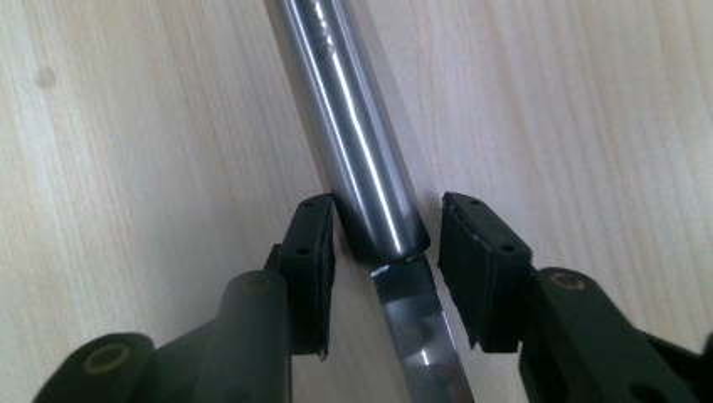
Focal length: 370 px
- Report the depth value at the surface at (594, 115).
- About 0.113 metres.
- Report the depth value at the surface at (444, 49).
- About 0.111 metres.
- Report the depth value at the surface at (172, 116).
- About 0.109 metres.
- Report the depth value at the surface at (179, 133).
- About 0.109 metres.
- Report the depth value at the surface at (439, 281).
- About 0.097 metres.
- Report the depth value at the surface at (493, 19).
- About 0.112 metres.
